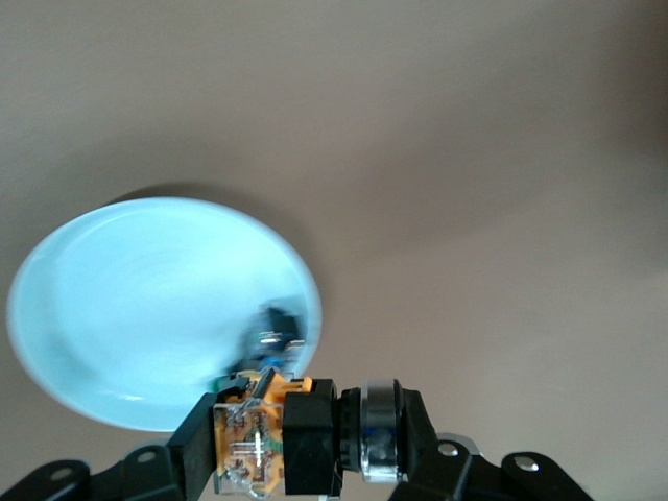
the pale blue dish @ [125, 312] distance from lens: 27.0 centimeters
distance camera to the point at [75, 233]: 23.2 centimeters
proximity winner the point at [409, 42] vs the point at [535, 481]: The point at [535, 481]
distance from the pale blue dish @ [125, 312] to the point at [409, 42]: 24.8 centimeters
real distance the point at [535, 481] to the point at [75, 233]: 25.0 centimeters
